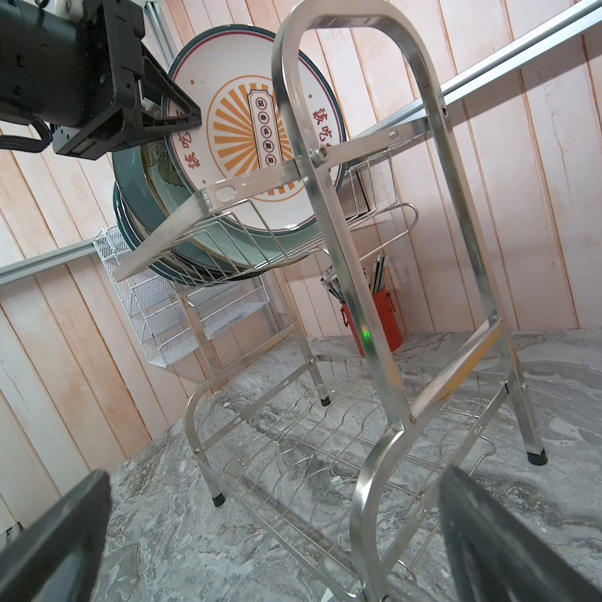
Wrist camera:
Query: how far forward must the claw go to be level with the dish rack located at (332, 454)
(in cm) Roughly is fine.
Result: Estimated 26 cm.
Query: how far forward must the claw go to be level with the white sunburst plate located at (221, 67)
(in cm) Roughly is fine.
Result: Estimated 30 cm.
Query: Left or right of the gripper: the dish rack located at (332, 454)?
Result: Looks like right.
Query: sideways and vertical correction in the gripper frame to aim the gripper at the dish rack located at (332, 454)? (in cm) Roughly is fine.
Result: The sideways and vertical offset from the gripper's axis to the dish rack located at (332, 454) is 9 cm to the right and 31 cm down.
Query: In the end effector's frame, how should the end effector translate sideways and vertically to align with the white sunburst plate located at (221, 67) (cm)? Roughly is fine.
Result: Move 4 cm to the left and 12 cm up.
